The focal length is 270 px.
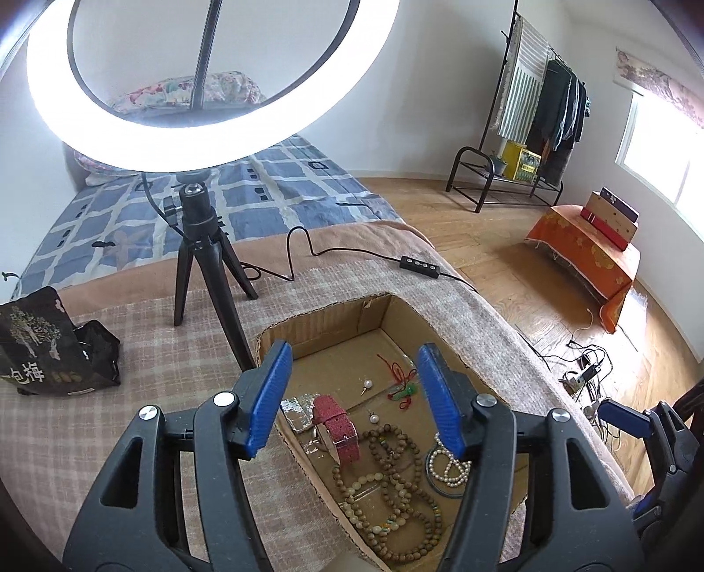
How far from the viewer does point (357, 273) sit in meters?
0.422

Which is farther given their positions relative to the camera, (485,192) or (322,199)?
(485,192)

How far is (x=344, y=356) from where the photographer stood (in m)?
0.300

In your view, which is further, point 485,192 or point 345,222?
point 485,192

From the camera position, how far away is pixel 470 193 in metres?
1.861

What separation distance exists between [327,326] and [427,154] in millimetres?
1908

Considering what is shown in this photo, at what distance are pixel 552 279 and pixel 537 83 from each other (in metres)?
1.458

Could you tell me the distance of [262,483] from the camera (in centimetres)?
17.9

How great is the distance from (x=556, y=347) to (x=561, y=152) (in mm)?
1848

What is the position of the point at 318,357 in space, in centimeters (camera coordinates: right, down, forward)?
(-3.9, 9.0, 29.4)

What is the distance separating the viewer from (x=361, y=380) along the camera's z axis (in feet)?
0.913

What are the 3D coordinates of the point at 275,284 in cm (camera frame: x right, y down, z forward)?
(-11.1, 1.0, 37.8)

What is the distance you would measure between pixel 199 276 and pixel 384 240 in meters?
0.335

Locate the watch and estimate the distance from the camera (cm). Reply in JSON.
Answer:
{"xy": [336, 422], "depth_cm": 18.5}

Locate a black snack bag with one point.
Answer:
(39,347)

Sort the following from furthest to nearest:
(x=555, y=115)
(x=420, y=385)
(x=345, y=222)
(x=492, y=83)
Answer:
(x=492, y=83) → (x=555, y=115) → (x=345, y=222) → (x=420, y=385)

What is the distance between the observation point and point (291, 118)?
165 millimetres

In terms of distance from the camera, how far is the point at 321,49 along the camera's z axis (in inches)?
5.97

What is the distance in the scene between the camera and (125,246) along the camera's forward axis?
1.283 feet
